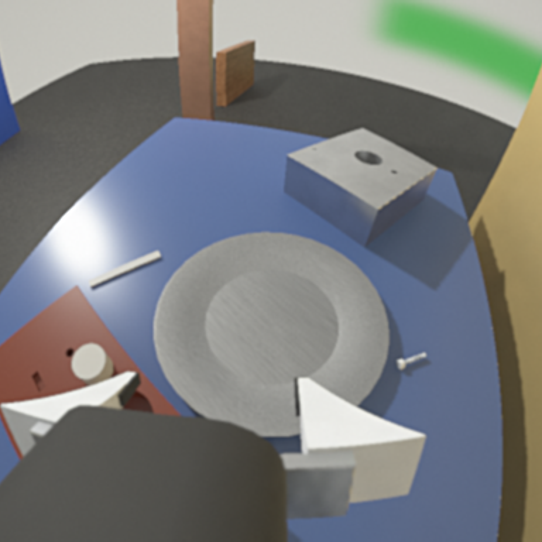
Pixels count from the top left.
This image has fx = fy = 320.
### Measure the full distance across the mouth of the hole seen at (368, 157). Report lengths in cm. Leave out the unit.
5

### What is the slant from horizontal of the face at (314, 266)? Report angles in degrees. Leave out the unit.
14

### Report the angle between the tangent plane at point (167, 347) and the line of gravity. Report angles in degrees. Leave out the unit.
79

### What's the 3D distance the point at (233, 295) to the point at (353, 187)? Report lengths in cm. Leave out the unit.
21

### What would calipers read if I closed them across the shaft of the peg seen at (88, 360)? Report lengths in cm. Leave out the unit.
3

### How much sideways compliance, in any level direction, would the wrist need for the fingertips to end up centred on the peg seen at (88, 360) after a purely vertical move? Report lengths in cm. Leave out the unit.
11

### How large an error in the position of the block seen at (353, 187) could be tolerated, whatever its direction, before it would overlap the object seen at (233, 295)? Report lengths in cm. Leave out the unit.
5

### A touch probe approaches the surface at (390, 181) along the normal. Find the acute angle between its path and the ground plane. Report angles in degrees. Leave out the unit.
90

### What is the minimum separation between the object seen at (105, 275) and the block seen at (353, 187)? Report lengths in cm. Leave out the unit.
21

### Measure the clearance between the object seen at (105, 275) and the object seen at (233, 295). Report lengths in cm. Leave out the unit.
4

